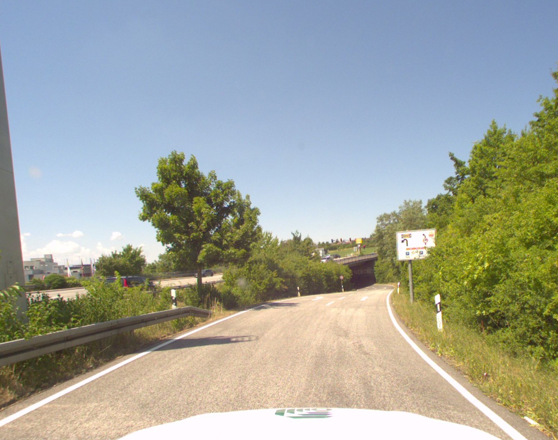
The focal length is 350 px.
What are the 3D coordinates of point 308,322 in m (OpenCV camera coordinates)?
(0.99, 3.31, 11.09)

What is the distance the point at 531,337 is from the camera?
6.13 m

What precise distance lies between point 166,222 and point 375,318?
9630mm

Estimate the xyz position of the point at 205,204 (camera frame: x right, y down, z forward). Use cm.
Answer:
(-320, -61, 1587)

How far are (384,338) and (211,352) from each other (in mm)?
4079

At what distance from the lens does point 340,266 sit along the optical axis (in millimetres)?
58869

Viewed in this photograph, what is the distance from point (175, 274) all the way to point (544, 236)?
70773 millimetres

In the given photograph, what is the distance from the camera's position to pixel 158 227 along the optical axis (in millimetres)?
15622

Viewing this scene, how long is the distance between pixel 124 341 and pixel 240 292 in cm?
1492

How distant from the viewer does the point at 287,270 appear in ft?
99.3

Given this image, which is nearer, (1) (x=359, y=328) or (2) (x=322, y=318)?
(1) (x=359, y=328)

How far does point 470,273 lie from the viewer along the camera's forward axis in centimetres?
814

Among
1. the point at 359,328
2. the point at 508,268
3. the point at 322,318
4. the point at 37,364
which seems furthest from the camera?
the point at 322,318

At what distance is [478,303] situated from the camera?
7748mm

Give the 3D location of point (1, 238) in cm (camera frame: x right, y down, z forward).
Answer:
(-456, 33, 607)

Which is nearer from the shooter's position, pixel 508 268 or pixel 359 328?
pixel 508 268

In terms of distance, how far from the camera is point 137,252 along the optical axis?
63505 millimetres

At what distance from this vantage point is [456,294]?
10.7m

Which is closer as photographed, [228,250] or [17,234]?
[17,234]

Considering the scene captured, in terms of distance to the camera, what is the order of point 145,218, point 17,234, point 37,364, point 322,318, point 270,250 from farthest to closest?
point 270,250 > point 145,218 > point 322,318 > point 17,234 > point 37,364

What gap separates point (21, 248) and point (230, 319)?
21.9 feet

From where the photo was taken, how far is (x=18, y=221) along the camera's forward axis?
660 centimetres

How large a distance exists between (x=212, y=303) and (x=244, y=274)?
30.4 ft
